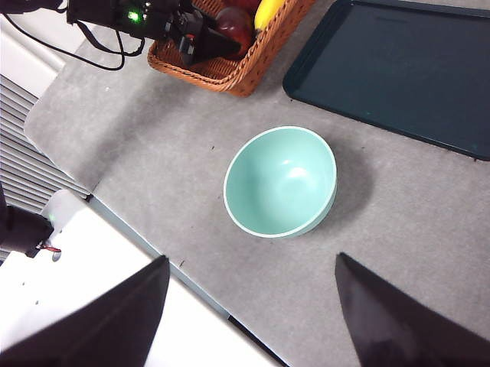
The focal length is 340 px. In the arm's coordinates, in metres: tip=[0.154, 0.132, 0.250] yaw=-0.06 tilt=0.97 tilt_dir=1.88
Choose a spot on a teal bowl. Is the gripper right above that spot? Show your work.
Teal bowl: at (281, 183)
Going straight down, the gripper lands at: (371, 330)
Error right in the picture ≈ -0.070 m
Error up in the picture ≈ 0.155 m
Picture right, in the arm's axes = (cos(yaw), sin(yaw)) = (cos(-0.06), sin(-0.06)) = (0.998, -0.060)
Picture up, in the arm's axes = (-sin(yaw), cos(yaw)) = (0.060, 0.998)
Move = error right × picture right + error up × picture up = -0.070 × (0.998, -0.060) + 0.155 × (0.060, 0.998) = (-0.061, 0.159) m
New position = tip + move = (0.154, 0.132) + (-0.061, 0.159) = (0.093, 0.291) m
Length of the move = √((-0.061)² + 0.159²) = 0.170 m
Lined up (within 0.02 m)? 0.170 ≥ 0.02, so no
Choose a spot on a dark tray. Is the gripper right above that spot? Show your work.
Dark tray: at (398, 64)
Going straight down, the gripper lands at: (371, 330)
Error right in the picture ≈ 0.076 m
Error up in the picture ≈ 0.274 m
Picture right, in the arm's axes = (cos(yaw), sin(yaw)) = (cos(-0.06), sin(-0.06)) = (0.998, -0.060)
Picture up, in the arm's axes = (-sin(yaw), cos(yaw)) = (0.060, 0.998)
Move = error right × picture right + error up × picture up = 0.076 × (0.998, -0.060) + 0.274 × (0.060, 0.998) = (0.092, 0.269) m
New position = tip + move = (0.154, 0.132) + (0.092, 0.269) = (0.246, 0.401) m
Length of the move = √(0.092² + 0.269²) = 0.284 m
Lined up (within 0.02 m)? 0.284 ≥ 0.02, so no
